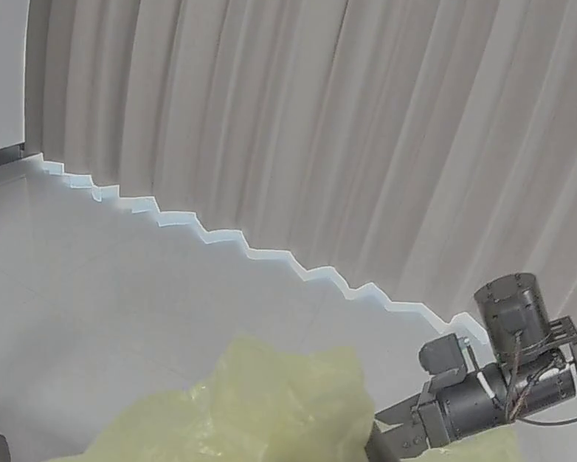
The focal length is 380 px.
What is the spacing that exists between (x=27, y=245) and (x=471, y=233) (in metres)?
1.61

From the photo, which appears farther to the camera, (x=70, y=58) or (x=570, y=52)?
(x=70, y=58)

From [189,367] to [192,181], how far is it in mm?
847

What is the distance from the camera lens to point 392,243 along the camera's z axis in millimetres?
1383

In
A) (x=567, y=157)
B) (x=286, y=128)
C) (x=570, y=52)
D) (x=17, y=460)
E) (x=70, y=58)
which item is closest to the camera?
(x=17, y=460)

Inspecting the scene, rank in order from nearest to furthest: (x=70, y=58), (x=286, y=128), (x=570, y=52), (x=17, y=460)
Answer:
(x=17, y=460), (x=570, y=52), (x=286, y=128), (x=70, y=58)

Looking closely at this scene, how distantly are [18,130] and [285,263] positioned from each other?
158.2 centimetres

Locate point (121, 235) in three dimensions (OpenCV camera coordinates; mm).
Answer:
(-673, 18, 1485)

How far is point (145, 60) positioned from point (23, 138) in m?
0.96

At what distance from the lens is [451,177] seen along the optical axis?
119.9 cm

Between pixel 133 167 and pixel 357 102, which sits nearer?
pixel 357 102

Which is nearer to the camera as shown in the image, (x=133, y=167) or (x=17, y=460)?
(x=17, y=460)

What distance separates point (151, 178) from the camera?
166.1cm

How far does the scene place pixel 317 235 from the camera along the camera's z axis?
4.760ft

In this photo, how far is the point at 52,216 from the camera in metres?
1.48

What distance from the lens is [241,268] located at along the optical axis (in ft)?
4.83

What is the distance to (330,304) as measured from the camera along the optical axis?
1384 mm

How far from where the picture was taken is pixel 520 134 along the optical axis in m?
1.07

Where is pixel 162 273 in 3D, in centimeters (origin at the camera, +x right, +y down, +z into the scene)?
(-44.9, 15.2, 133.9)

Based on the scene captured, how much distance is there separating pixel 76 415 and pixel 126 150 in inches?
44.42

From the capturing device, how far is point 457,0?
1.01 m

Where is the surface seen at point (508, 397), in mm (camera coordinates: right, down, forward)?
(183, 142, 277)

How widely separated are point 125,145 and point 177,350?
96.3 cm
